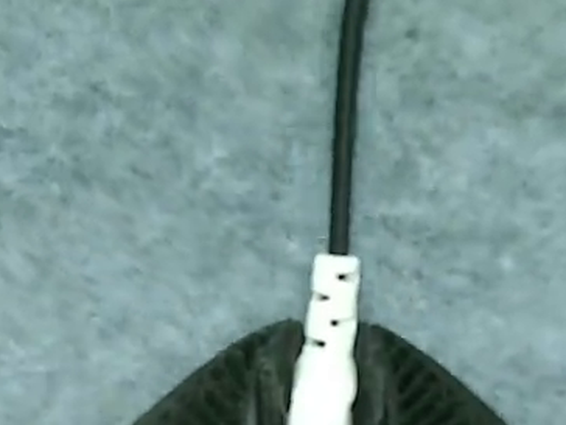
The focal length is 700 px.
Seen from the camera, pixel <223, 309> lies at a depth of 119mm.
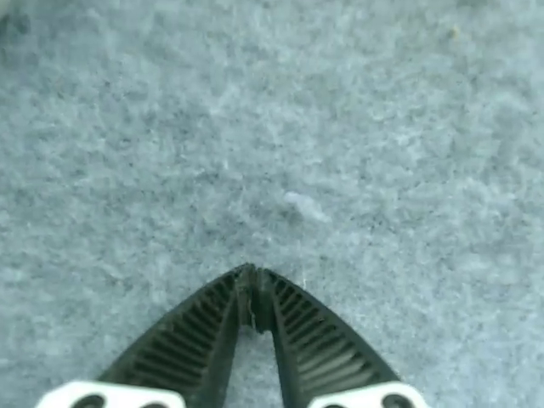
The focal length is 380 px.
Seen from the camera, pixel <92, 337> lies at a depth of 117mm.
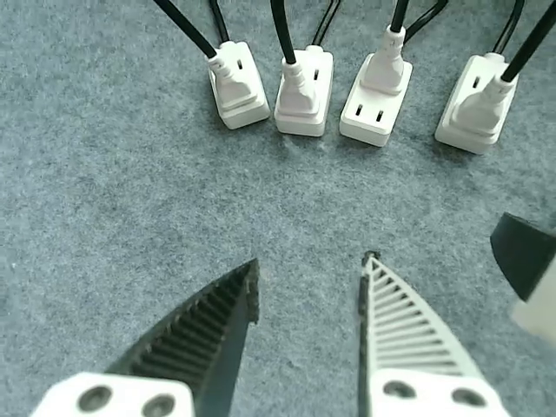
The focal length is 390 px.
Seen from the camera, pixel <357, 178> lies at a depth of 233mm.
